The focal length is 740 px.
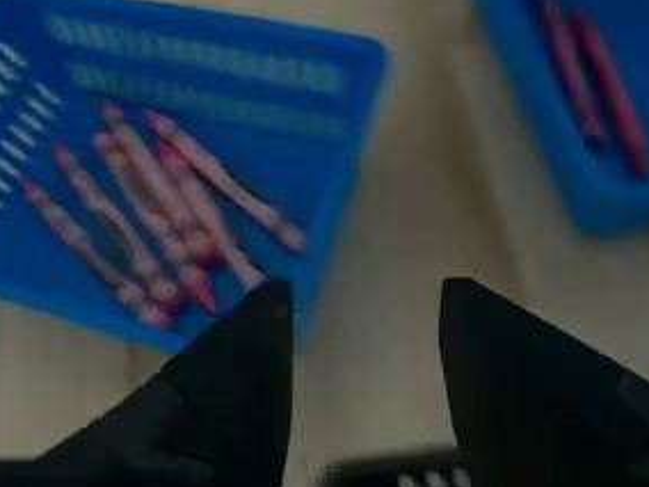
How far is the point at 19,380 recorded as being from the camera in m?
0.260

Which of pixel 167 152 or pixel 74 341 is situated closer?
pixel 74 341

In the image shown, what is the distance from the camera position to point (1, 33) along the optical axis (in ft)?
0.877

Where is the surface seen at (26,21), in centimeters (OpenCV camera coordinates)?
(-11.3, -8.4, 27.2)

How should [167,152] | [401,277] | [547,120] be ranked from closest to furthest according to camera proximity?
1. [547,120]
2. [401,277]
3. [167,152]

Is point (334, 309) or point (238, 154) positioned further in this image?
point (238, 154)

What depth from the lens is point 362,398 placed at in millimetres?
244

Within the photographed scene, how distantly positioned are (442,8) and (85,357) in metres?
0.200

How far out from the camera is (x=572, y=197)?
24.3cm

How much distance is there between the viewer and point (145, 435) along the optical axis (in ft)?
0.205

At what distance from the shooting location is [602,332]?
0.802 feet

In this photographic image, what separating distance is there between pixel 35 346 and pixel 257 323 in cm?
20.3

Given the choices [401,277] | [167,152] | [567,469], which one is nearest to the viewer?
[567,469]

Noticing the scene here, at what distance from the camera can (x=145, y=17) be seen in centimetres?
25.3

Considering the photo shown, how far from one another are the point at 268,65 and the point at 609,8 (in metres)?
0.146

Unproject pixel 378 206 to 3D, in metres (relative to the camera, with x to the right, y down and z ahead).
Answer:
(0.020, -0.014, 0.273)

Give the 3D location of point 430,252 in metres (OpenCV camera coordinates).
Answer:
(0.037, 0.003, 0.263)

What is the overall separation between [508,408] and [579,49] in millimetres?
242

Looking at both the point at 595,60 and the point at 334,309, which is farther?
the point at 595,60

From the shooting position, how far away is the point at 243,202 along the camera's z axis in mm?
269

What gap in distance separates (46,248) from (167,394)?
0.740ft

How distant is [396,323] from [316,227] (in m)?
0.060

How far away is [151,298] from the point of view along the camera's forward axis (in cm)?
25.8
